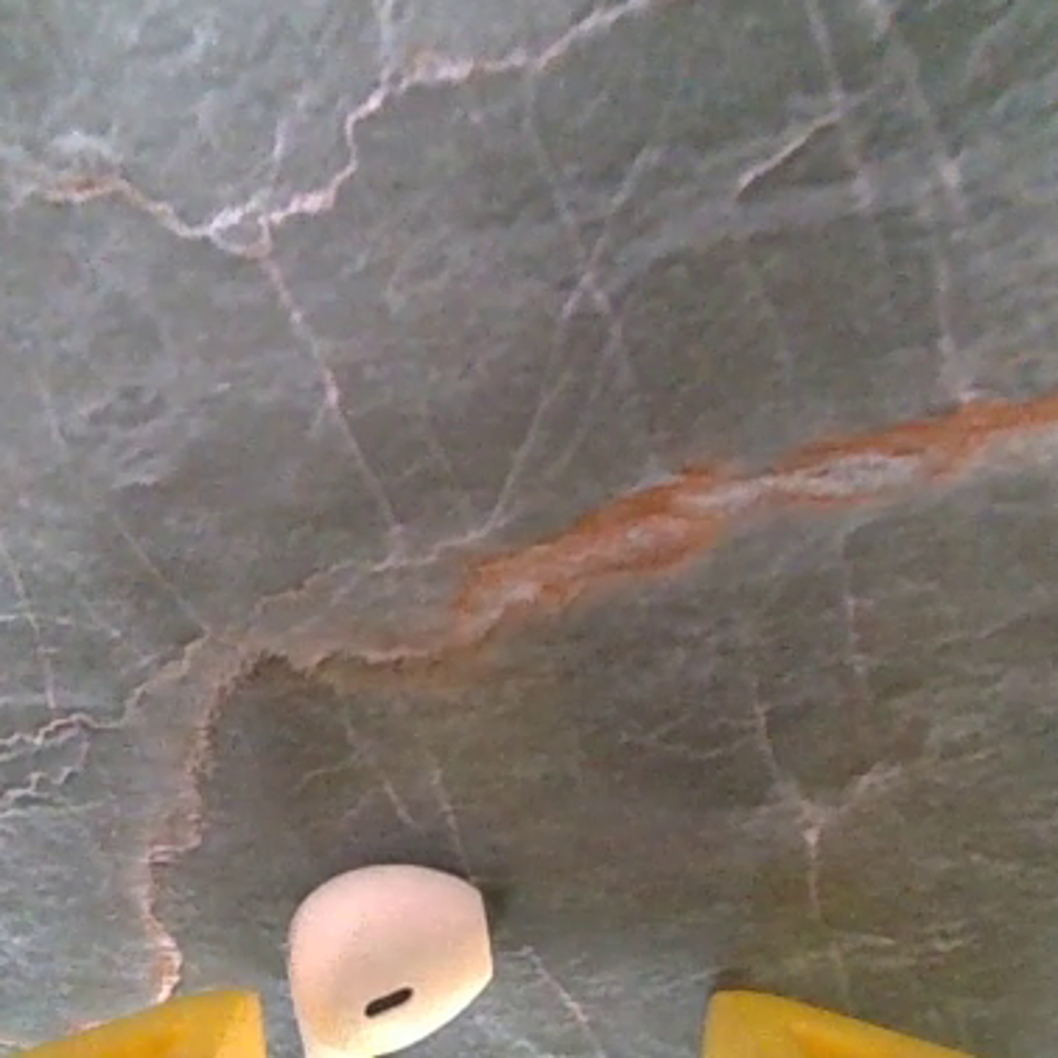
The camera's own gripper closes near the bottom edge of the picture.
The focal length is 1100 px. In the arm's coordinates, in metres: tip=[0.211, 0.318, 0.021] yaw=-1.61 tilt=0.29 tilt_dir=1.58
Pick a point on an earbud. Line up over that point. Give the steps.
Earbud: pixel (393, 958)
Going straight down, the gripper lands at: (498, 1006)
Gap right in the image ≈ -0.007 m
Gap up in the image ≈ 0.010 m
Image right, in the arm's axes = (cos(yaw), sin(yaw)) = (cos(-1.61), sin(-1.61)) = (-0.039, -0.999)
Image up, in the arm's axes = (-sin(yaw), cos(yaw)) = (0.999, -0.039)
Move = gap right × image right + gap up × image up = -0.007 × (-0.039, -0.999) + 0.010 × (0.999, -0.039) = (0.010, 0.007) m
Target = tip + move = (0.211, 0.318) + (0.010, 0.007) = (0.221, 0.325) m
Length of the move = √(0.010² + 0.007²) = 0.012 m
Lined up before the move (within 0.02 m)? 0.012 < 0.02, so yes
